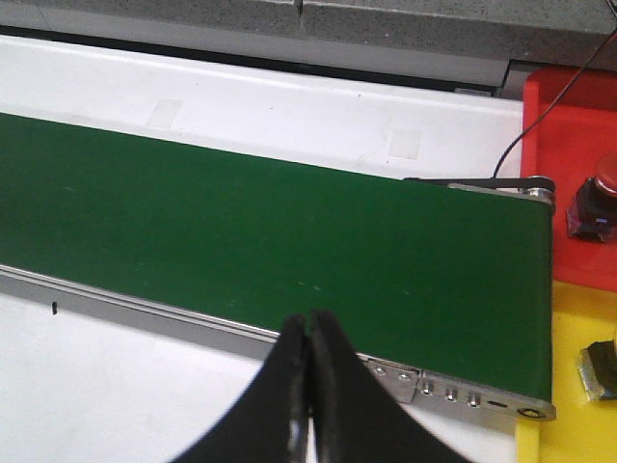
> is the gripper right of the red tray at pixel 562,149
no
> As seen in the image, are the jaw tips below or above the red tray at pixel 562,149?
below
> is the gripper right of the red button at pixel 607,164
no
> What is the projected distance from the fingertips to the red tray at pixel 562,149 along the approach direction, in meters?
0.368 meters
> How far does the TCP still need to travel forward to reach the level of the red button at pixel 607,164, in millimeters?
258 millimeters
